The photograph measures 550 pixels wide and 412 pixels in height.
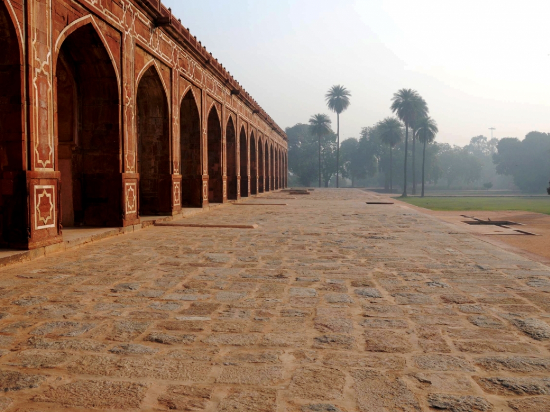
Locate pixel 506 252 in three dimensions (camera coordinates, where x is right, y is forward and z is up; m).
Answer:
(3.34, 7.26, -0.67)

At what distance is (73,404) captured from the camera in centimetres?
234

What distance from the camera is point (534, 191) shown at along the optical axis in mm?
68005

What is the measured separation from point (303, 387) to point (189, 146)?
13808 mm

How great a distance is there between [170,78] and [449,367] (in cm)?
1147

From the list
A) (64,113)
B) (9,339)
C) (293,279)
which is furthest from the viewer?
(64,113)

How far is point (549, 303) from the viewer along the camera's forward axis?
4298 millimetres

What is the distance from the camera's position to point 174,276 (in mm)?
5349

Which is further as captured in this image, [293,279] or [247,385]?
[293,279]

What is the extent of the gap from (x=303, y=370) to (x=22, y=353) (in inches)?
66.7

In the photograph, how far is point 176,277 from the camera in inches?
208

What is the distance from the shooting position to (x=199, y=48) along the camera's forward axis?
15316mm

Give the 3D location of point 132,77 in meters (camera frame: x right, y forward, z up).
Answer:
(-3.01, 10.38, 2.71)

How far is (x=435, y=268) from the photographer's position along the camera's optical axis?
5856 millimetres

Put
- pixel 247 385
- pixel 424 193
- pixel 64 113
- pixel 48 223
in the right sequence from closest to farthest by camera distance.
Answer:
pixel 247 385
pixel 48 223
pixel 64 113
pixel 424 193

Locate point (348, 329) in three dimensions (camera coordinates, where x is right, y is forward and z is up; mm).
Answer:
(516, 3521, -875)

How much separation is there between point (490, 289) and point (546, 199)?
50.7 metres

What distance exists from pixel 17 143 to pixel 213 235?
149 inches

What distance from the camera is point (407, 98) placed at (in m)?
63.0

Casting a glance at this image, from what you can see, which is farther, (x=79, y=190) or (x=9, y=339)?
(x=79, y=190)

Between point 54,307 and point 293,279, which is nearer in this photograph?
point 54,307

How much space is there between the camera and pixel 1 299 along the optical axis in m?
4.26

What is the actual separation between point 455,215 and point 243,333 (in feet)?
59.7
